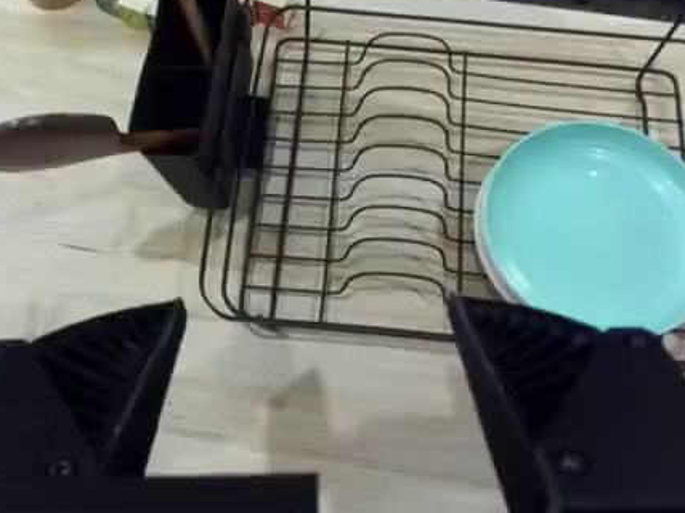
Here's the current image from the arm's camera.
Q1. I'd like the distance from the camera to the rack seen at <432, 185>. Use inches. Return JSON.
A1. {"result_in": 20.6}

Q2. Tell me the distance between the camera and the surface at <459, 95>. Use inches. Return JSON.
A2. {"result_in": 21.9}

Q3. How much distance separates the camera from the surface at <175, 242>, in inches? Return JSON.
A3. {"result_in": 19.5}

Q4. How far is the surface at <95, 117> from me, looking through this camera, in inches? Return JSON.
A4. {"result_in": 11.6}

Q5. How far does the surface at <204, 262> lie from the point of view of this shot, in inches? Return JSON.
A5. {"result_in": 19.0}

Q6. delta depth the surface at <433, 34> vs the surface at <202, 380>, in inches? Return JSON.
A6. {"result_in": 4.6}

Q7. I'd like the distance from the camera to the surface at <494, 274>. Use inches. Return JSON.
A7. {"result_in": 17.2}

